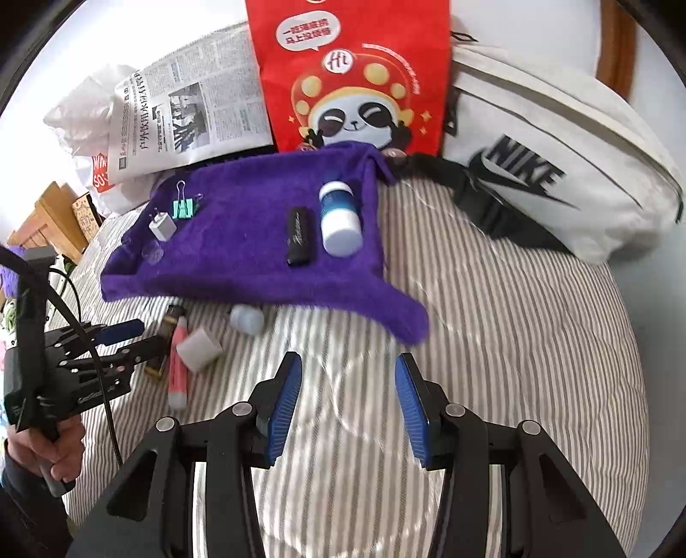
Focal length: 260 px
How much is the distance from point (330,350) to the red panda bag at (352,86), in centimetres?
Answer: 29 cm
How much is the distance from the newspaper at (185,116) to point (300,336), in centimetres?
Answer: 36 cm
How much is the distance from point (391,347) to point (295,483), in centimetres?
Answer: 13 cm
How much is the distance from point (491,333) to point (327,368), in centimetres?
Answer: 14 cm
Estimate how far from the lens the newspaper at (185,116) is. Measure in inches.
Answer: 11 in
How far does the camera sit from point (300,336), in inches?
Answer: 8 in
